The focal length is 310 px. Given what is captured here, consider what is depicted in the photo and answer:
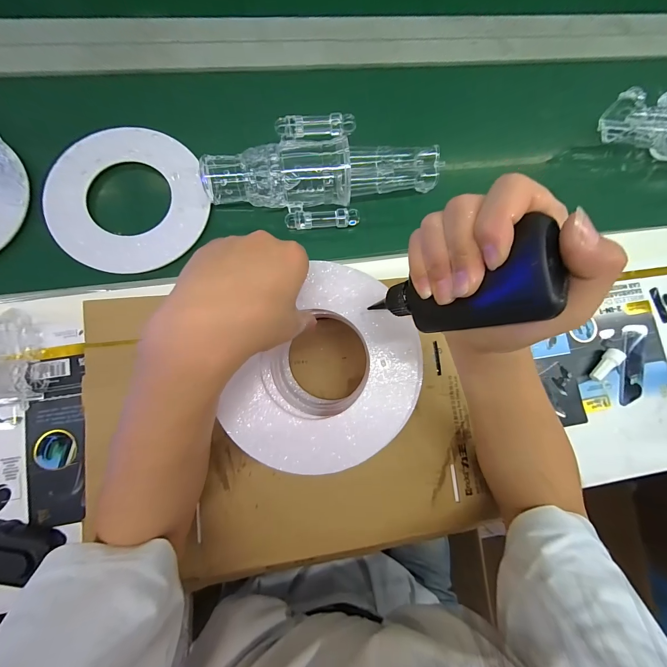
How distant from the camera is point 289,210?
399 mm

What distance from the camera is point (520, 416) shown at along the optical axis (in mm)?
259

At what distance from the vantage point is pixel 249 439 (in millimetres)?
270

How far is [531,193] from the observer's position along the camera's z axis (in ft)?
0.502

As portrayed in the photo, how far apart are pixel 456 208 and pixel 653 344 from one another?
1.542ft

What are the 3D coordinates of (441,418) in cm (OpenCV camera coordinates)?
(13.7, 10.8, 38.7)

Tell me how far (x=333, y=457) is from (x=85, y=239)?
39.2cm

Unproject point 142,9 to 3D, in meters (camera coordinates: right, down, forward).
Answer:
(-0.557, -0.944, 0.888)

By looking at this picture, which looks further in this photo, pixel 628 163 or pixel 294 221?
pixel 628 163

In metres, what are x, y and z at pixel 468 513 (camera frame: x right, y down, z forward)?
(0.166, 0.221, 0.375)

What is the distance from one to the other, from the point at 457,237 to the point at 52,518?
48.2cm

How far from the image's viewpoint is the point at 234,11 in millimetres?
1095

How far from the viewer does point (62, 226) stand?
0.374 m

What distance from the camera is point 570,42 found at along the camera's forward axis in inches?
21.56

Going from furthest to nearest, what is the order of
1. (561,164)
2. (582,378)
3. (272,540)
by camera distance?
(561,164), (582,378), (272,540)

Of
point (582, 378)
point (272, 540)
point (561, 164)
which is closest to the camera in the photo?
point (272, 540)

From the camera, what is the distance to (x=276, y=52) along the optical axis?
1.479 feet

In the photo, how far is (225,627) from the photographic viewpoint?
0.288 metres

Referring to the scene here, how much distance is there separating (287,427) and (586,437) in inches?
16.76

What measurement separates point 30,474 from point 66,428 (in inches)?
2.35

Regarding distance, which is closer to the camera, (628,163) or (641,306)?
(641,306)

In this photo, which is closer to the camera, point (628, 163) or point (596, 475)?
point (596, 475)

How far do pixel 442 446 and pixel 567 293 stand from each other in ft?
0.918
